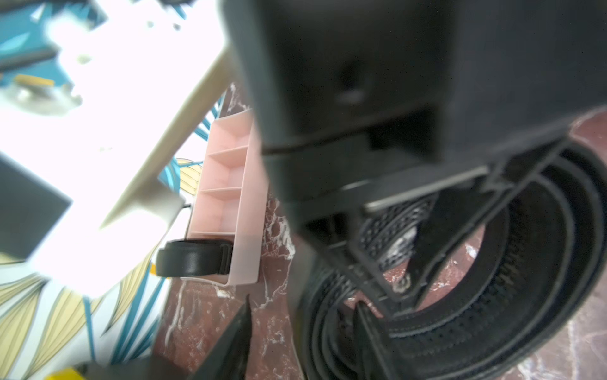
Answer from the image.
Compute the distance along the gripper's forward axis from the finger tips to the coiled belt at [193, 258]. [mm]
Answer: 157 mm
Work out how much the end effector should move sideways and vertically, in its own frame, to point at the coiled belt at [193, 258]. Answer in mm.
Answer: left 150 mm, down 122 mm
